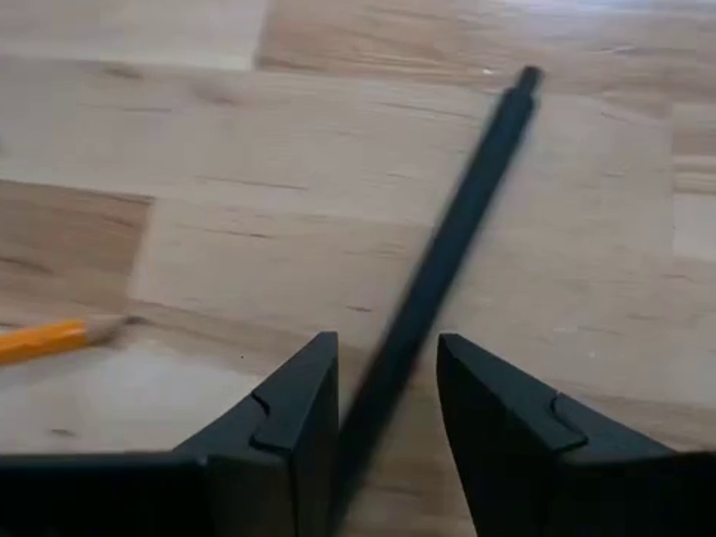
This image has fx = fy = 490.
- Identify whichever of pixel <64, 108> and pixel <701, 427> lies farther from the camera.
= pixel <64, 108>
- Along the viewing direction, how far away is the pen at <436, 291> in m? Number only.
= 0.122
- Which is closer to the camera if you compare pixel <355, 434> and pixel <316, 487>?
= pixel <316, 487>
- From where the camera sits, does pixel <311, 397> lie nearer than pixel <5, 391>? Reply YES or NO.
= YES.
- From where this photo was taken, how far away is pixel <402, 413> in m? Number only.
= 0.117
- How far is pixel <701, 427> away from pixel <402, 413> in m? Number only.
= 0.068
